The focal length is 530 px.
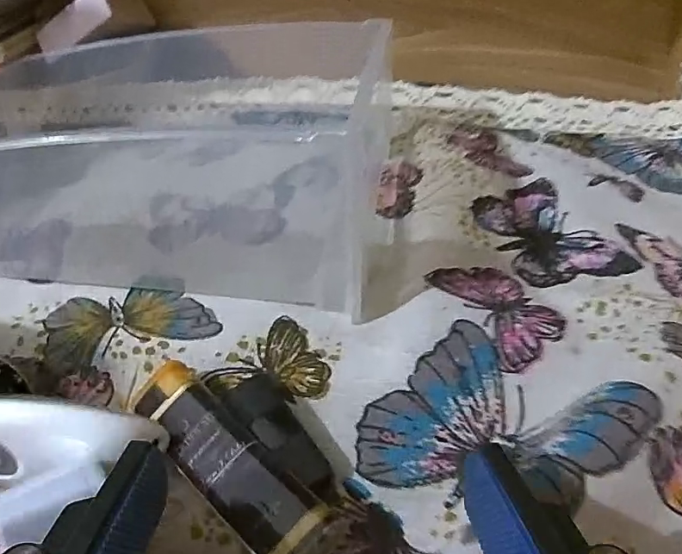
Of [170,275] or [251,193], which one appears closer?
[251,193]

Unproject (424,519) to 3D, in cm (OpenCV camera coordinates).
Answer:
(2.3, 6.5, 13.2)

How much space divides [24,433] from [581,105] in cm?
36.8

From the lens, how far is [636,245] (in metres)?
0.227

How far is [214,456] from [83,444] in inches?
1.44

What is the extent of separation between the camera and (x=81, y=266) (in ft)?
0.685

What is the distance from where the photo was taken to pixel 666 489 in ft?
0.402

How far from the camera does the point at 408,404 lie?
16.5 centimetres

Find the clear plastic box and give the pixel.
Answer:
(153, 182)

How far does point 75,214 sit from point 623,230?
247mm

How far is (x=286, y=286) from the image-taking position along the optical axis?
0.196 m

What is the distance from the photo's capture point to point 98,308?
0.203 m

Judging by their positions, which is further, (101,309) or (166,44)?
(166,44)

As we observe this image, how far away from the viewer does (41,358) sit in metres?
0.182

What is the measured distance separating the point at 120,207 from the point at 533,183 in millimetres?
204

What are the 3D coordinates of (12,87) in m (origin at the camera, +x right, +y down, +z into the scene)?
(-0.224, -0.137, 0.301)

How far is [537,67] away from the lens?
38.8cm

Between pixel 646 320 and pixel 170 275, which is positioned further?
pixel 170 275
